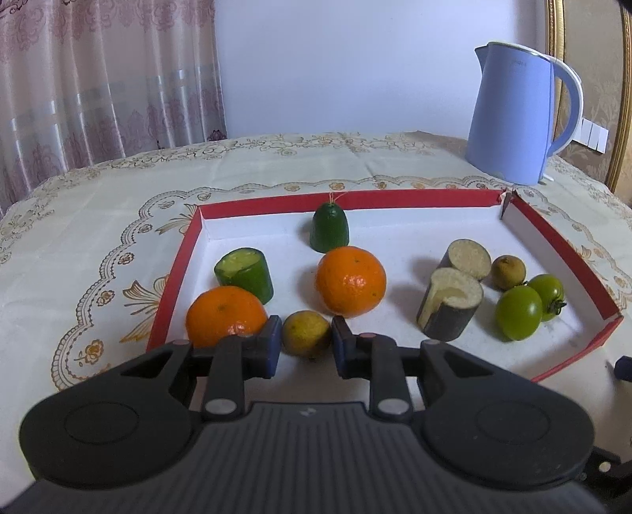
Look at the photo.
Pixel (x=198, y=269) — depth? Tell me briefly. The distance from the camera to pixel (x=198, y=269) is 0.21 m.
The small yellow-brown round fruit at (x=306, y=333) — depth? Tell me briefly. The distance from the camera to the small yellow-brown round fruit at (x=306, y=333) is 0.14 m.
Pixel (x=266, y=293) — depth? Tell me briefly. The distance from the camera to pixel (x=266, y=293) is 0.18 m.
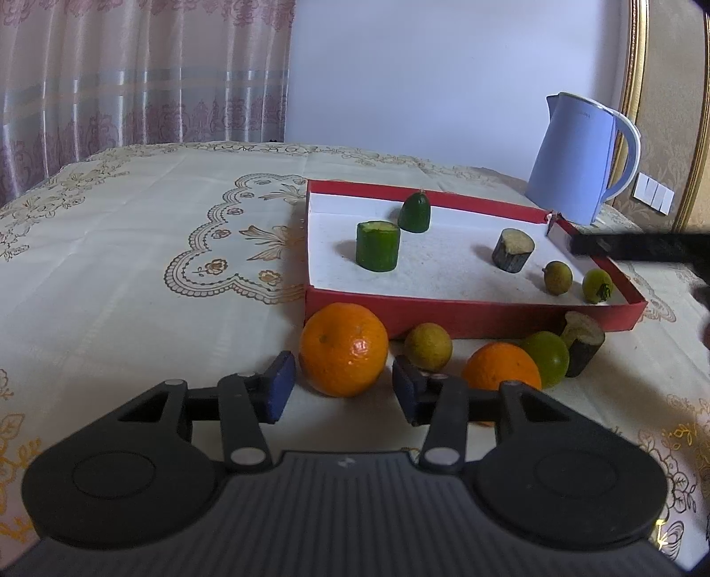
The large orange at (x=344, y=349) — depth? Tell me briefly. The distance from the camera to the large orange at (x=344, y=349) is 0.13 m.
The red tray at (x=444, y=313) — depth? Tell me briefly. The distance from the camera to the red tray at (x=444, y=313) is 0.19 m.
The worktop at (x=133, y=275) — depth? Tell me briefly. The distance from the camera to the worktop at (x=133, y=275) is 0.21 m.
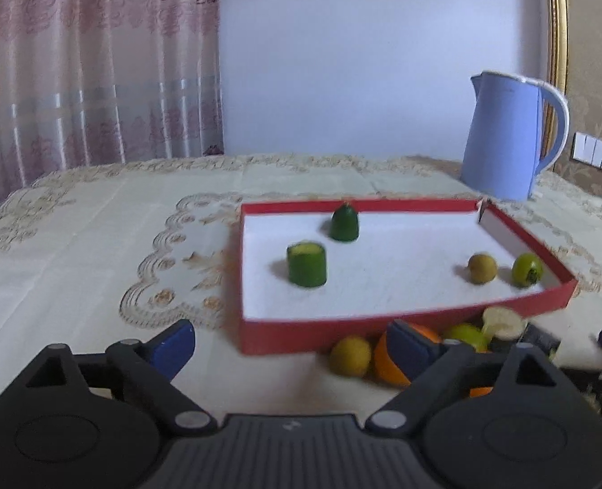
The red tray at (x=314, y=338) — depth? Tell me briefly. The distance from the camera to the red tray at (x=314, y=338) is 0.20 m.
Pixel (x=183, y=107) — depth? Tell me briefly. The distance from the camera to pixel (x=183, y=107) is 1.13 m.
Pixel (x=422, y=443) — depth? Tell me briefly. The distance from the camera to pixel (x=422, y=443) is 0.05 m.
